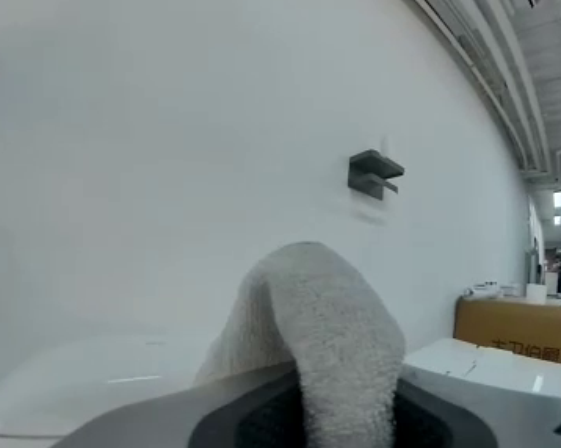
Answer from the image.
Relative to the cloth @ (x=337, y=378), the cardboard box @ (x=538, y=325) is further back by 56.7 cm.
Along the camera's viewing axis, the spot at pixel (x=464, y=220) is 120.4 cm out.
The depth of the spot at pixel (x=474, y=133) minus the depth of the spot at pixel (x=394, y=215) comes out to 63.8 cm.
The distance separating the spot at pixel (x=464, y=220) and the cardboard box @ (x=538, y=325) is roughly 77.0 cm.
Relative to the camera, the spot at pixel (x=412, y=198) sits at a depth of 92.3 cm.
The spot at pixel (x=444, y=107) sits 122.3 cm from the camera.
